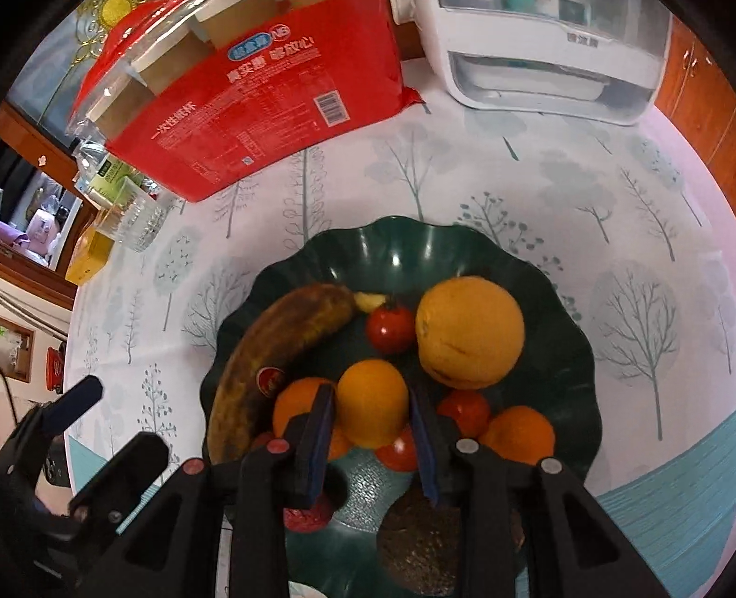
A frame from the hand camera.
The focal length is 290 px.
Camera-wise, the small orange fruit at 372,402 or the shiny red tomato at 390,327, which is closer?
=> The small orange fruit
What's the 3D distance the long banana at 271,355 to the point at 602,370?
=> 7.8 inches
Between the long banana at 271,355 and the point at 356,137, which is nearer the lens?
=> The long banana at 271,355
Is the point at 257,164 nearer to the camera than the point at 602,370, or the other way round?
=> The point at 602,370
dist the point at 356,137 to the point at 395,532?
=> 11.8 inches
